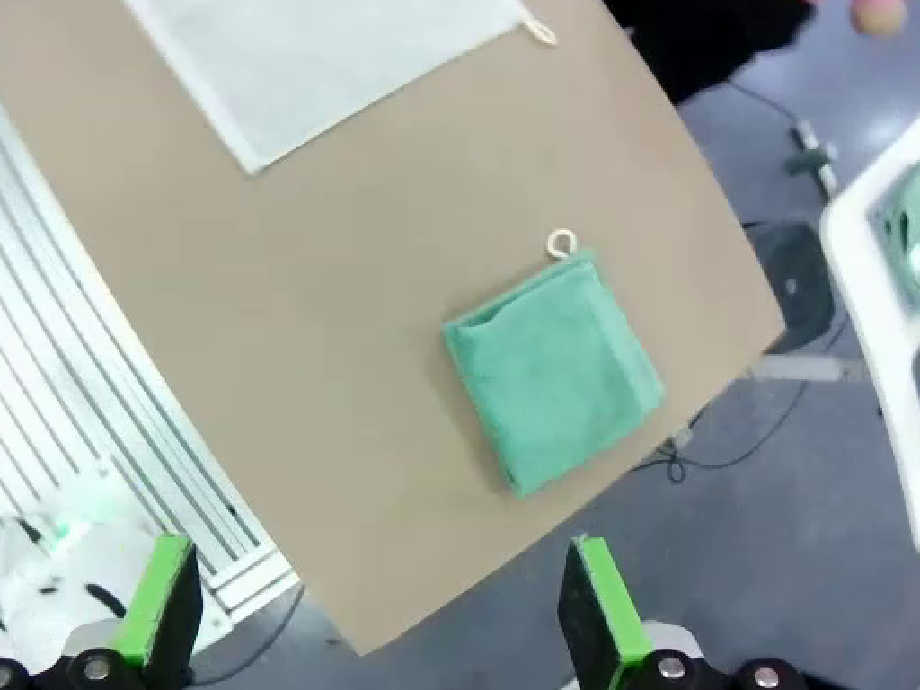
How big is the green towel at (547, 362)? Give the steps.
Actual size ~ 17.2 cm
Endpoints: (509, 293), (597, 452)
Apparent size = sqrt((597 - 509)**2 + (452 - 293)**2) = 182 px
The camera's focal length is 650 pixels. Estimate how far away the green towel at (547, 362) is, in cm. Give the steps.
Depth = focal length * actual size / apparent size = 650 * 17.2 / 182 = 61.4 cm
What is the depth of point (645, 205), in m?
0.63
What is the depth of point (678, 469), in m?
1.63
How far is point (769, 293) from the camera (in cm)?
66.3
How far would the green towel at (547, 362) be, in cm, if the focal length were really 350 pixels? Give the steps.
Depth = focal length * actual size / apparent size = 350 * 17.2 / 182 = 33.1 cm
